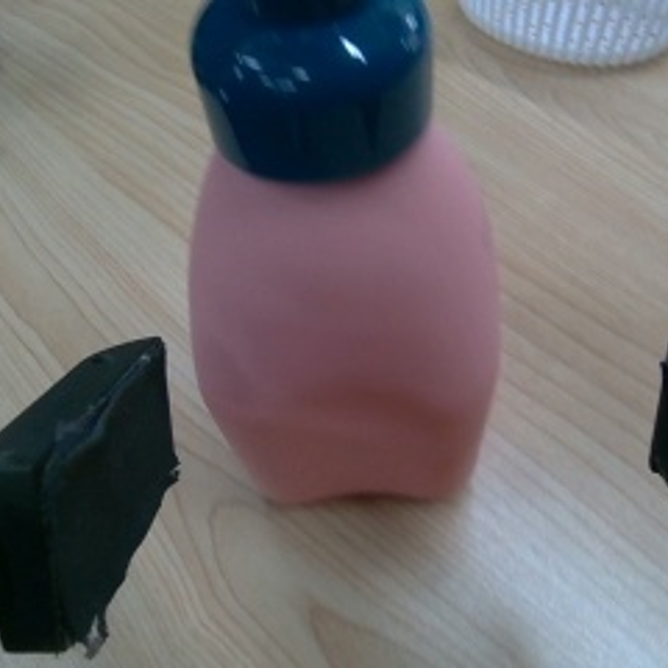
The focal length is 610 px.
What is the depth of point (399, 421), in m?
0.13
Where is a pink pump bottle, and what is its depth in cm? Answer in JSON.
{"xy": [343, 279], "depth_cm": 10.2}
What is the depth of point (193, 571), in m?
0.17
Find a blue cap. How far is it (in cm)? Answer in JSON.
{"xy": [313, 68], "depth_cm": 8.3}
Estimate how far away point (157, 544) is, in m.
0.18
